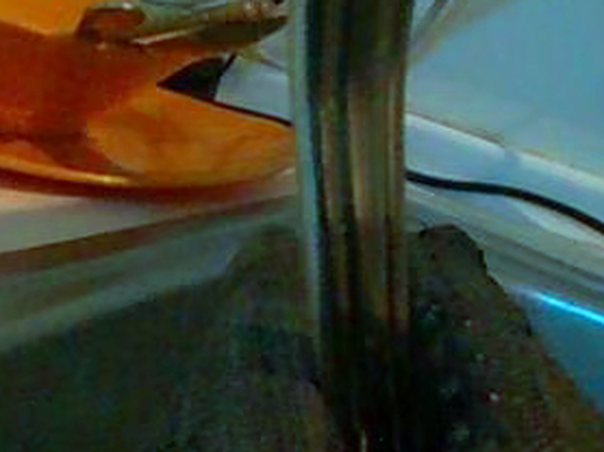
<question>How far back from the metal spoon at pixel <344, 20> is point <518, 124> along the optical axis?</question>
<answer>About 414 mm</answer>
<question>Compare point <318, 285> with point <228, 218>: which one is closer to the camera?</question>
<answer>Point <318, 285></answer>
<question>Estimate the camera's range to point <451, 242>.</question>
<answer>About 89 mm</answer>
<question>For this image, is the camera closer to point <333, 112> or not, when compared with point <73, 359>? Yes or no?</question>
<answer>Yes</answer>
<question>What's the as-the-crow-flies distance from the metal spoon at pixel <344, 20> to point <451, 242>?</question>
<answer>About 27 mm</answer>
